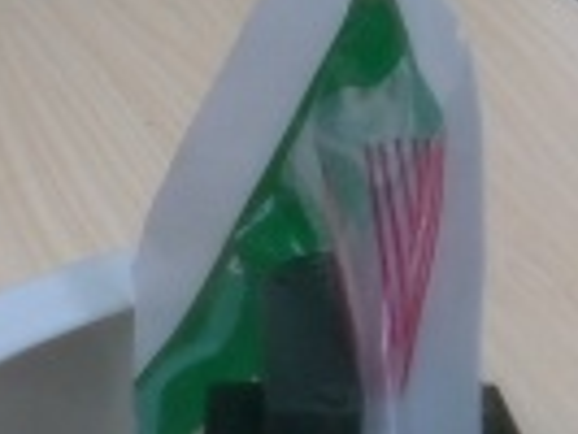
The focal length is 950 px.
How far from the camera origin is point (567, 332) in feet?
1.261

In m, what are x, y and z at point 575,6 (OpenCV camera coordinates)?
(0.160, -0.118, 0.544)

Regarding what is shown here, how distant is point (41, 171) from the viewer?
0.392 m

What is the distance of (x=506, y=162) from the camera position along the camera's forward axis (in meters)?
0.446

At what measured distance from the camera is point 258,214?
107 millimetres

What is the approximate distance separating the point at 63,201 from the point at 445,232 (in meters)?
0.319

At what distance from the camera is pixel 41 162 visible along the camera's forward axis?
39.5cm

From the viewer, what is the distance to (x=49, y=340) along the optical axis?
0.438ft

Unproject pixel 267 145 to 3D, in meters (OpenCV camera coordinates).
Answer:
(-0.003, -0.008, 0.105)

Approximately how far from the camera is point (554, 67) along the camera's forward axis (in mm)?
502

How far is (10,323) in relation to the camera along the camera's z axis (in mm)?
131

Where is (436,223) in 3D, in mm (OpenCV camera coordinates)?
(12, 1, 81)

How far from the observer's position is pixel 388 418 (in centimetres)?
7.5

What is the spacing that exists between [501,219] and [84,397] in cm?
29.8
